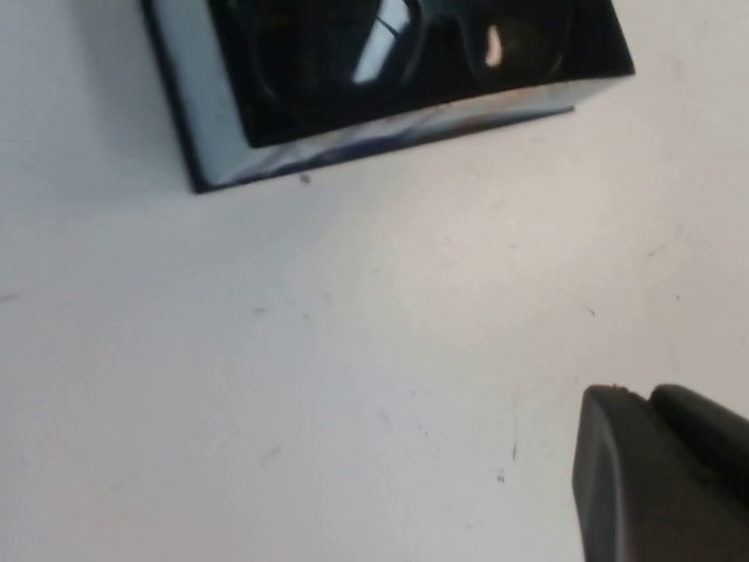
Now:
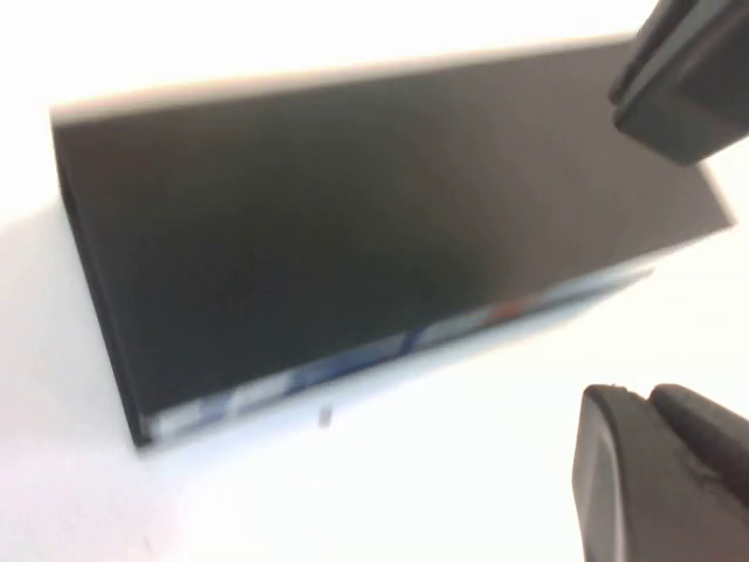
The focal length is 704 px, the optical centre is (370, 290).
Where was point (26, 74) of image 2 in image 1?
out of view
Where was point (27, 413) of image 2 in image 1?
[75, 91]
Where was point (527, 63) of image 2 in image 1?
out of view
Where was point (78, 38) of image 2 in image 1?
out of view
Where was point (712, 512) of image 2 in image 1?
on the gripper
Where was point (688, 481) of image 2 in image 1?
on the gripper
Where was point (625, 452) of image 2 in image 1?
on the gripper
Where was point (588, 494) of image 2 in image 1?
on the gripper
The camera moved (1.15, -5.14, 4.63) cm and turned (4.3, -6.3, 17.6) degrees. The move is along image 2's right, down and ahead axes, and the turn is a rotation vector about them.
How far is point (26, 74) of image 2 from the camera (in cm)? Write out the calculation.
Match in image 1: out of view, so can't triangulate
Estimated depth: about 21.6 cm
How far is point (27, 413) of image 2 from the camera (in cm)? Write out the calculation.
Match in image 1: (75, 91)
Lens distortion: small
Without the rotation = (75, 91) rotated by (-4.3, 6.3, -17.6) degrees = (129, 234)
Parallax in y = 234 - 413 = -179 px
Pixels from centre = 234 - 290 = -56 px
Depth = (focal length * move down - pixels from centre * move ahead) / parallax = (704 * (-5.14) - (-56) * 4.63) / (-179) = (-3618.56 - (-259.28)) / (-179) = -3359.28 / (-179) = 18.8 cm
